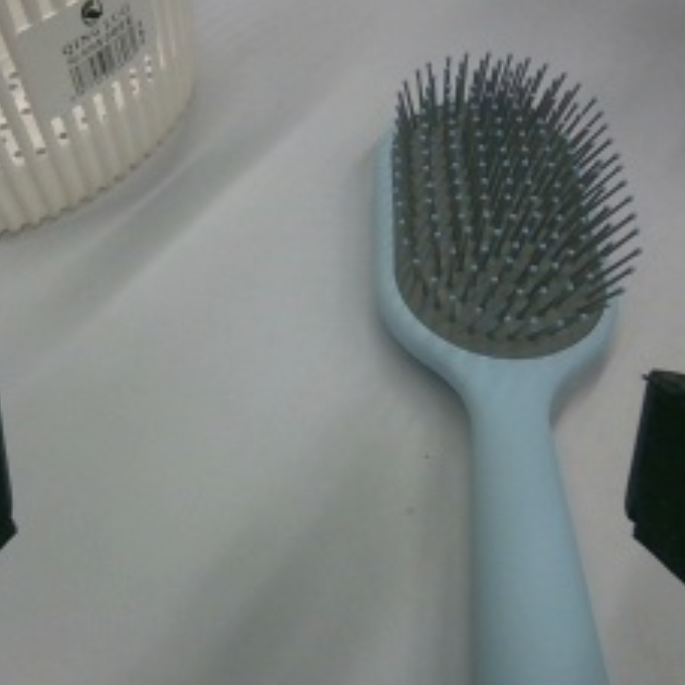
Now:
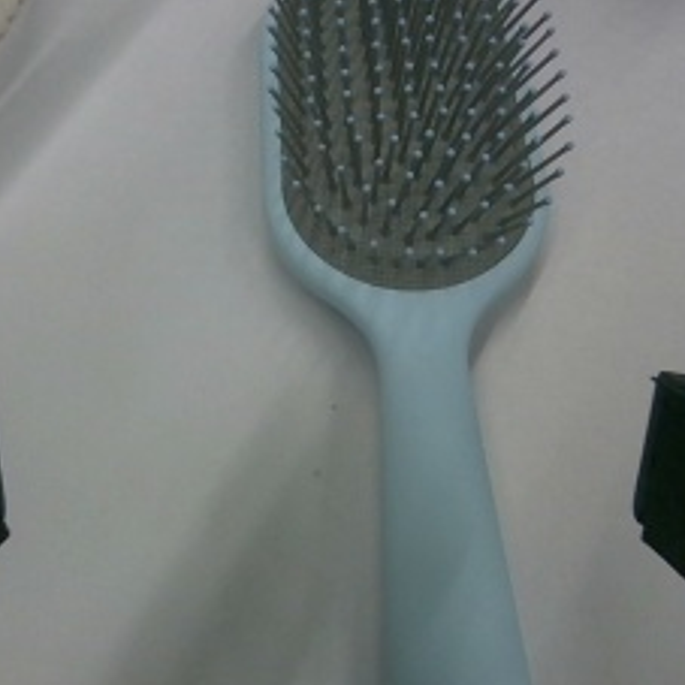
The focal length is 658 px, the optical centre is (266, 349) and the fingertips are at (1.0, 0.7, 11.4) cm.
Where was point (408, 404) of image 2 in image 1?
[499, 450]
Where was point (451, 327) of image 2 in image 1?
[535, 390]
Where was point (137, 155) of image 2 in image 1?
[266, 241]
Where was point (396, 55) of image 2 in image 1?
[496, 174]
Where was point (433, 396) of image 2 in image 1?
[520, 446]
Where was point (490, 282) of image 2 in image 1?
[570, 357]
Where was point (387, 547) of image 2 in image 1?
[476, 576]
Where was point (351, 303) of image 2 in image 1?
[449, 365]
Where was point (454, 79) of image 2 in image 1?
[543, 194]
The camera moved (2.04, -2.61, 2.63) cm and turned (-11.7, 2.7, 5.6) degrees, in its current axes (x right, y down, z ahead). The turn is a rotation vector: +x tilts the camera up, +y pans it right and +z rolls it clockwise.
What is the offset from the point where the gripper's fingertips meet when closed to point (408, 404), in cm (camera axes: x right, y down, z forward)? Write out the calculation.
In image 1: (499, 450)
Lens distortion: small
With the camera's turn undone = (499, 450) rotated by (11.7, -2.7, -5.6) degrees = (465, 293)
Shift in y = 293 − 404 = -111 px
Pixels from centre = 293 − 349 = -56 px
Depth = (focal length × move down − pixels from centre × move ahead) ÷ shift = (658 × (-2.61) − (-56) × 2.63) ÷ (-111) = (-1717.38 − (-147.28)) ÷ (-111) = -1570.1 ÷ (-111) = 14.1 cm
Right of the camera = (x − centre x) × depth ÷ focal length = (408 − 266) × 14.1 ÷ 658 = 3.0 cm
Down from the camera = (y − centre y) × depth ÷ focal length = (404 − 349) × 14.1 ÷ 658 = 1.2 cm
From the fingertips = (right, down, depth) − fingertips = (3.0, 1.2, 14.1) − (1.0, 0.7, 11.4) = (2.0, 0.5, 2.7) cm
Would the fingertips close on that exact spot? no
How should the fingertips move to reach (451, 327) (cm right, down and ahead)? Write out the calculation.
In image 1: (535, 390)
Lens distortion: small
With the camera's turn undone = (535, 390) rotated by (11.7, -2.7, -5.6) degrees = (499, 231)
Shift in y = 231 − 327 = -96 px
Pixels from centre = 231 − 349 = -118 px
Depth = (focal length × move down − pixels from centre × move ahead) ÷ shift = (658 × (-2.61) − (-118) × 2.63) ÷ (-96) = (-1717.38 − (-310.34)) ÷ (-96) = -1407.04 ÷ (-96) = 14.7 cm
Right of the camera = (x − centre x) × depth ÷ focal length = (451 − 266) × 14.7 ÷ 658 = 4.1 cm
Down from the camera = (y − centre y) × depth ÷ focal length = (327 − 349) × 14.7 ÷ 658 = -0.5 cm
From the fingertips = (right, down, depth) − fingertips = (4.1, -0.5, 14.7) − (1.0, 0.7, 11.4) = (3.1, -1.2, 3.3) cm
Would the fingertips close on that exact spot? no
